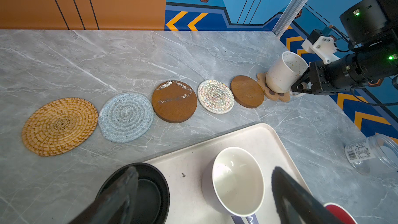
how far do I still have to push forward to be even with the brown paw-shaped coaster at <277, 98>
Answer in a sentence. Only counting the approach direction, the brown paw-shaped coaster at <277, 98> is forward of the fingertip plane by 35.3 cm.
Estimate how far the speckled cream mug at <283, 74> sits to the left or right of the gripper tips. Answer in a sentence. Relative to the jaws, the side-to-side position of the speckled cream mug at <283, 74> is 22.5 cm right.
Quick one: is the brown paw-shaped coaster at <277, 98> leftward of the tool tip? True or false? False
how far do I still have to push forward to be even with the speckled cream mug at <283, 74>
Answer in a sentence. Along the gripper's pointing direction, the speckled cream mug at <283, 74> lies ahead of the fingertips by 32.7 cm.
